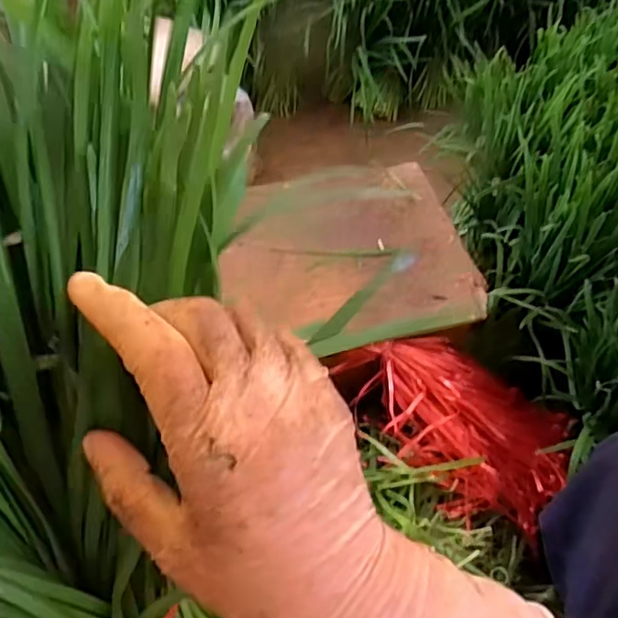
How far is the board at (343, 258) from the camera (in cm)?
79.6
